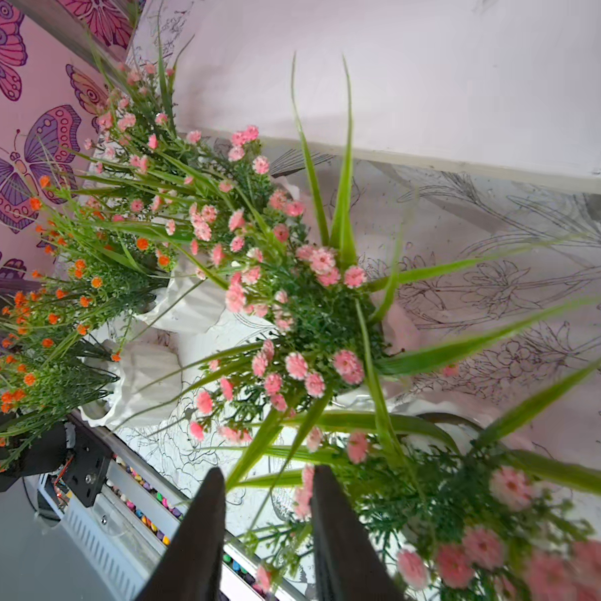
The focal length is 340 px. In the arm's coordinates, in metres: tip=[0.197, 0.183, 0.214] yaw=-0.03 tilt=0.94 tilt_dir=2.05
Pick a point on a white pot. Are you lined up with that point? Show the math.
White pot: at (193, 316)
Where the gripper would land if lowered vertically: (415, 442)
Offset right in the picture ≈ -0.200 m
Offset up in the picture ≈ 0.111 m
Picture right, in the arm's axes = (cos(yaw), sin(yaw)) = (cos(-0.03), sin(-0.03)) = (1.000, -0.030)
Picture up, in the arm's axes = (-sin(yaw), cos(yaw)) = (0.030, 1.000)
Move = offset right × picture right + offset up × picture up = -0.200 × (1.000, -0.030) + 0.111 × (0.030, 1.000) = (-0.197, 0.117) m
New position = tip + move = (0.197, 0.183) + (-0.197, 0.117) = (0.000, 0.300) m
Distance to move = √((-0.197)² + 0.117²) = 0.229 m
Lined up (within 0.02 m)? 0.229 ≥ 0.02, so no
